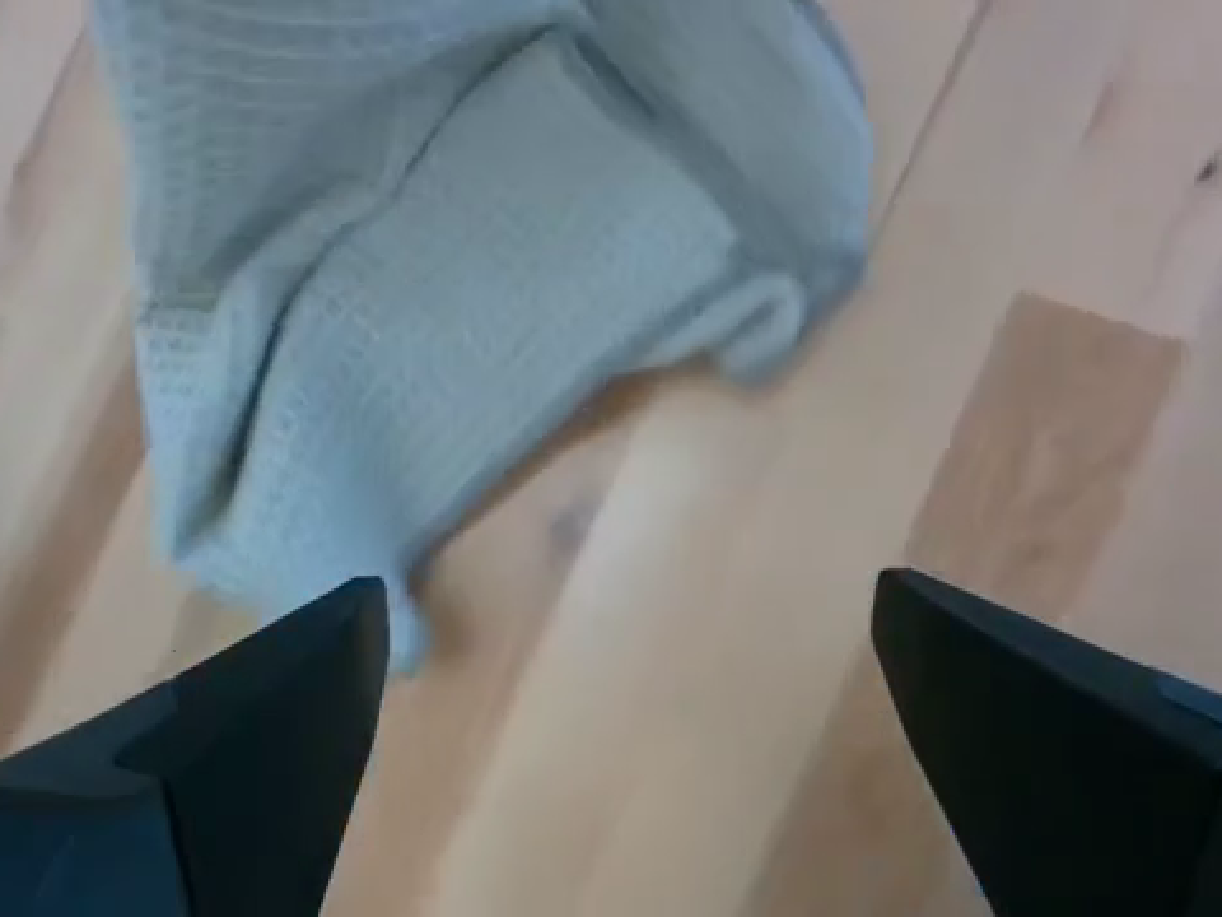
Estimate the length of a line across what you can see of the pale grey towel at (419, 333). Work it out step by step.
Physical size ~ 20.8 cm
Endpoints: (138, 333), (803, 333)
Apparent size = 803 - 138 = 665 px
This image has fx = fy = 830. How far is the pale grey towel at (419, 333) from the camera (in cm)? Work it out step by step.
Depth = focal length * physical size / apparent size = 830 * 20.8 / 665 = 26.0 cm
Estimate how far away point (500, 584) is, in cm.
27.2
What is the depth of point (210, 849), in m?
0.064
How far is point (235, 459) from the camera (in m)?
0.267
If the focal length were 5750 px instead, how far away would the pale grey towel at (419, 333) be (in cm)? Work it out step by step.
Depth = focal length * physical size / apparent size = 5750 * 20.8 / 665 = 179.8 cm
